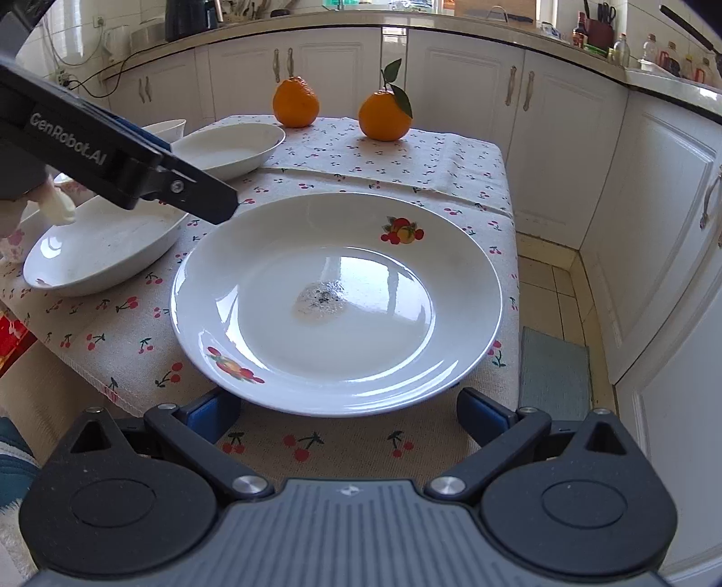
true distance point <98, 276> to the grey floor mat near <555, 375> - 100.0 centimetres
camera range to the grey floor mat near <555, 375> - 80.9 centimetres
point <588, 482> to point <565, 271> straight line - 139.1 centimetres
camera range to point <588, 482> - 4.7 centimetres
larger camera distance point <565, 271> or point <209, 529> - point <565, 271>
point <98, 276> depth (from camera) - 17.6 centimetres
